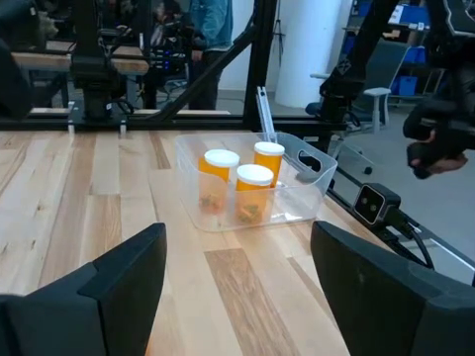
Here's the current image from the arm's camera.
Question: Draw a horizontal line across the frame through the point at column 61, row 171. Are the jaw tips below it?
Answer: yes

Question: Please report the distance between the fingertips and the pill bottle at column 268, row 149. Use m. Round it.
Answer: 0.33 meters

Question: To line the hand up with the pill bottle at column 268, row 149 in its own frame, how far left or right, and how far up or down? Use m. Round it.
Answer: right: 0.06 meters, down: 0.05 meters

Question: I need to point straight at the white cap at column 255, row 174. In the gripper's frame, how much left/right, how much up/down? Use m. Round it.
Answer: right: 0.04 meters, down: 0.07 meters

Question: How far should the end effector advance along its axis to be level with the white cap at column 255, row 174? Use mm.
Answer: 279 millimeters

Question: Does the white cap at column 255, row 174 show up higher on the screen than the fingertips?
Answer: yes

